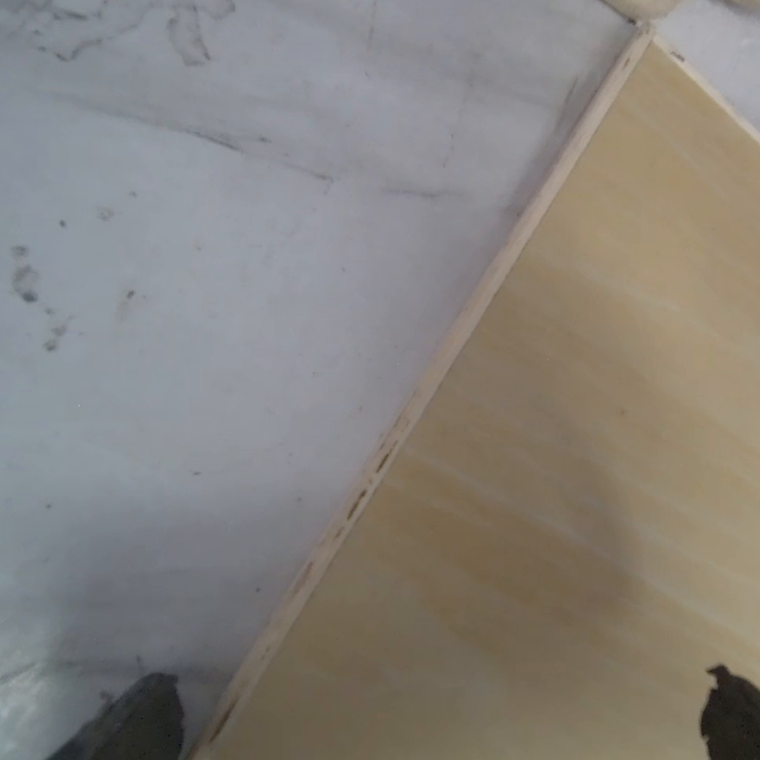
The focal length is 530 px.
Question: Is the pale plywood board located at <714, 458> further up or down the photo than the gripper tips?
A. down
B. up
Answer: B

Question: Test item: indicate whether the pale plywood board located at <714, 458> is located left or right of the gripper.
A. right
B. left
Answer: A

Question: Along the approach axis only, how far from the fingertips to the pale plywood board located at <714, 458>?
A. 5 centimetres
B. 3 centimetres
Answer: A

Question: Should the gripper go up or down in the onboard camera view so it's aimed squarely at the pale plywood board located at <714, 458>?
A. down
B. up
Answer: B

